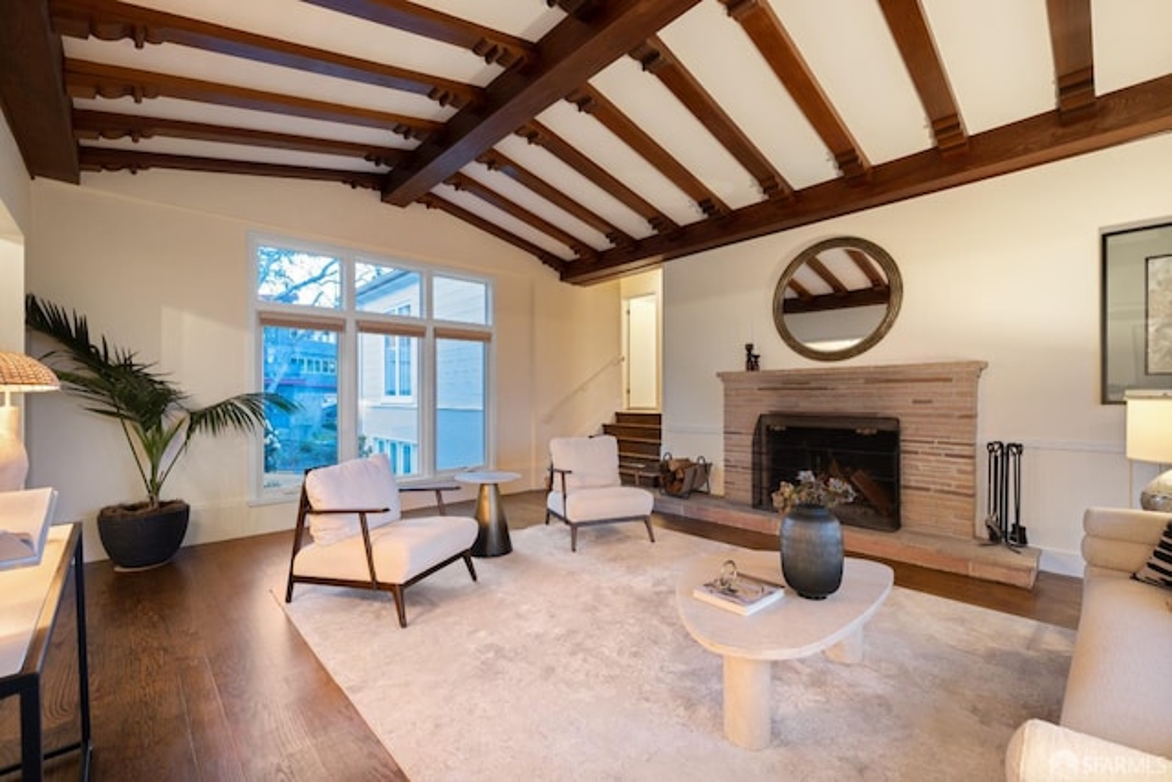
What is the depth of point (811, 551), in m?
2.141
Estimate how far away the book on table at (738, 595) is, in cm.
213.7
